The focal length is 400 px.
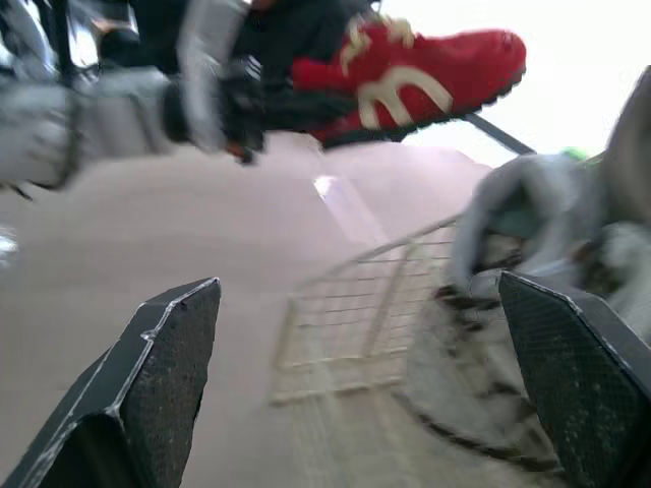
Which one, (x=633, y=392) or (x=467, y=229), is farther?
(x=467, y=229)

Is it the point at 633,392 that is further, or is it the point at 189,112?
the point at 189,112

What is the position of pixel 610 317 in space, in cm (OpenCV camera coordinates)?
(5.1, 1.3, 7.1)

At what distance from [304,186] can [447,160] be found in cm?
34.8

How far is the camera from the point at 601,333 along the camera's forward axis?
67mm

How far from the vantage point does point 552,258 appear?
0.158 metres

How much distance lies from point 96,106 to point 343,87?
173 millimetres

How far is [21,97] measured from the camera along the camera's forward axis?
0.850 ft

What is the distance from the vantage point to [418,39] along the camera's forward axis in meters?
0.255

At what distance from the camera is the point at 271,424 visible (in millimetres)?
267

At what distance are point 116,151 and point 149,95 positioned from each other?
5.1 cm

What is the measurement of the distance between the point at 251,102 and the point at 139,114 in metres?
0.080

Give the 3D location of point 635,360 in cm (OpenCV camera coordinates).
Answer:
(4.9, 1.8, 6.2)

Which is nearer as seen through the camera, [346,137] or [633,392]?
[633,392]

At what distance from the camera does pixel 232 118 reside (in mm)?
287

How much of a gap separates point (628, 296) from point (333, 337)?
0.226 meters

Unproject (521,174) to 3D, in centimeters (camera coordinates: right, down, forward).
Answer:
(8.3, -3.1, 16.8)

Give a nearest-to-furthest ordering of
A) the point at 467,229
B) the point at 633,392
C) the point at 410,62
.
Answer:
the point at 633,392 < the point at 467,229 < the point at 410,62

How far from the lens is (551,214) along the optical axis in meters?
0.160

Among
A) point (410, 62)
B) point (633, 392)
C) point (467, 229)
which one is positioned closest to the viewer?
point (633, 392)

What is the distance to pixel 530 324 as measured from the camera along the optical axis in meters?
0.088

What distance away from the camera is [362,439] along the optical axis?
27.7 cm
